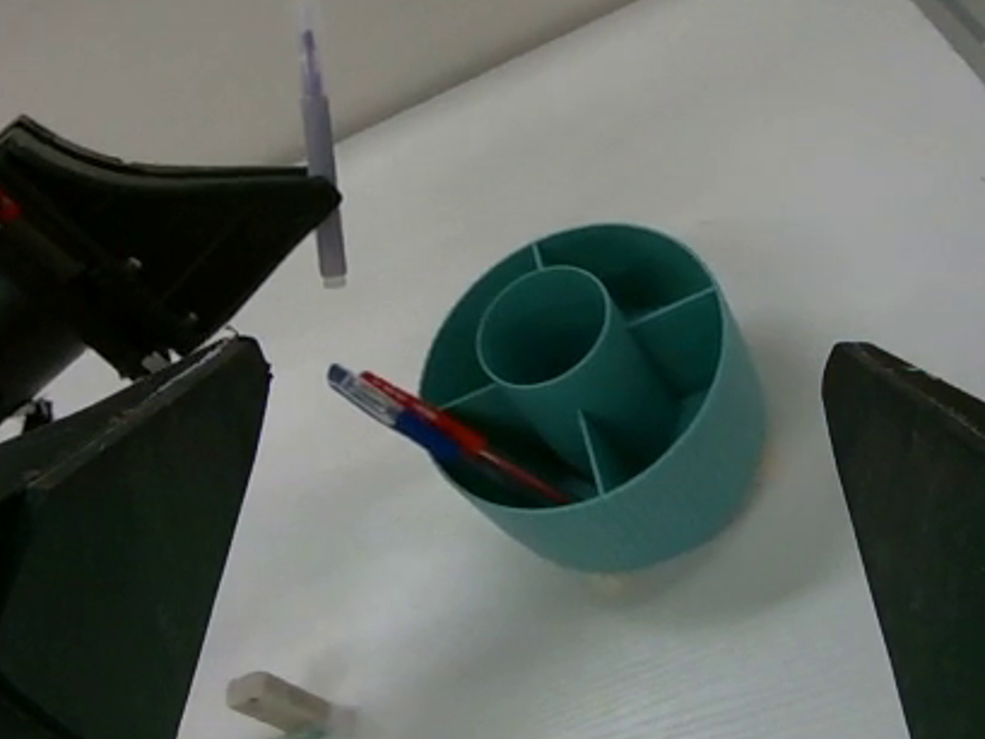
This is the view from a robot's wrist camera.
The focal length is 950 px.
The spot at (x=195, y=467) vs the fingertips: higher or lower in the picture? Lower.
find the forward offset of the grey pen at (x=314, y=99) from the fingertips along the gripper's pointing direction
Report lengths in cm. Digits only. 21.3
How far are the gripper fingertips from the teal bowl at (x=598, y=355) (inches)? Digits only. 9.4
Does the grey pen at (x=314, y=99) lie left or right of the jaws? left
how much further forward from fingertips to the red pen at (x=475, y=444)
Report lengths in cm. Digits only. 12.0
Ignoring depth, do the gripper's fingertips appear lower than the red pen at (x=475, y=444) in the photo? No.
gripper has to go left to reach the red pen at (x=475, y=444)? Yes.
